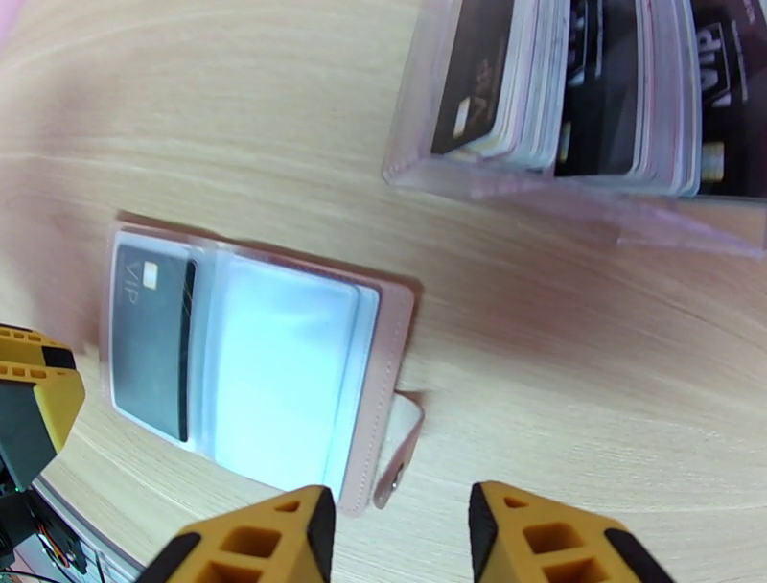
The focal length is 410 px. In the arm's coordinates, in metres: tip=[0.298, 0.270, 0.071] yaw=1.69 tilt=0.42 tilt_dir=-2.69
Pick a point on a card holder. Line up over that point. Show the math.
Card holder: pixel (257, 357)
Spot straight below the gripper: (425, 413)
Gap right in the picture ≈ -0.070 m
Gap up in the picture ≈ 0.019 m
Picture right, in the arm's axes = (cos(yaw), sin(yaw)) = (cos(1.69), sin(1.69)) = (-0.119, 0.993)
Picture up, in the arm's axes = (-sin(yaw), cos(yaw)) = (-0.993, -0.119)
Move = gap right × picture right + gap up × picture up = -0.070 × (-0.119, 0.993) + 0.019 × (-0.993, -0.119) = (-0.011, -0.072) m
New position = tip + move = (0.298, 0.270) + (-0.011, -0.072) = (0.287, 0.198) m
Distance to move = √((-0.011)² + (-0.072)²) = 0.073 m
Lined up before moving (within 0.02 m)? 0.073 ≥ 0.02, so no
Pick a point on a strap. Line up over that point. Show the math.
Strap: pixel (406, 417)
Spot straight below the gripper: (425, 413)
Gap right in the picture ≈ -0.008 m
Gap up in the picture ≈ -0.002 m
Picture right, in the arm's axes = (cos(yaw), sin(yaw)) = (cos(1.69), sin(1.69)) = (-0.119, 0.993)
Picture up, in the arm's axes = (-sin(yaw), cos(yaw)) = (-0.993, -0.119)
Move = gap right × picture right + gap up × picture up = -0.008 × (-0.119, 0.993) + (-0.002) × (-0.993, -0.119) = (0.003, -0.008) m
New position = tip + move = (0.298, 0.270) + (0.003, -0.008) = (0.301, 0.262) m
Distance to move = √(0.003² + (-0.008)²) = 0.009 m
Lined up before moving (within 0.02 m)? 0.009 < 0.02, so yes
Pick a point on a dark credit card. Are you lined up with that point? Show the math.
Dark credit card: pixel (152, 282)
Spot straight below the gripper: (425, 413)
Gap right in the picture ≈ -0.119 m
Gap up in the picture ≈ 0.052 m
Picture right, in the arm's axes = (cos(yaw), sin(yaw)) = (cos(1.69), sin(1.69)) = (-0.119, 0.993)
Picture up, in the arm's axes = (-sin(yaw), cos(yaw)) = (-0.993, -0.119)
Move = gap right × picture right + gap up × picture up = -0.119 × (-0.119, 0.993) + 0.052 × (-0.993, -0.119) = (-0.037, -0.124) m
New position = tip + move = (0.298, 0.270) + (-0.037, -0.124) = (0.261, 0.146) m
Distance to move = √((-0.037)² + (-0.124)²) = 0.129 m
Lined up (within 0.02 m)? 0.129 ≥ 0.02, so no
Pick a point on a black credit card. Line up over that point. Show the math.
Black credit card: pixel (600, 116)
Spot straight below the gripper: (425, 413)
Gap right in the picture ≈ 0.046 m
Gap up in the picture ≈ 0.092 m
Picture right, in the arm's axes = (cos(yaw), sin(yaw)) = (cos(1.69), sin(1.69)) = (-0.119, 0.993)
Picture up, in the arm's axes = (-sin(yaw), cos(yaw)) = (-0.993, -0.119)
Move = gap right × picture right + gap up × picture up = 0.046 × (-0.119, 0.993) + 0.092 × (-0.993, -0.119) = (-0.097, 0.035) m
New position = tip + move = (0.298, 0.270) + (-0.097, 0.035) = (0.201, 0.305) m
Distance to move = √((-0.097)² + 0.035²) = 0.103 m
Lined up before moving (within 0.02 m)? 0.103 ≥ 0.02, so no
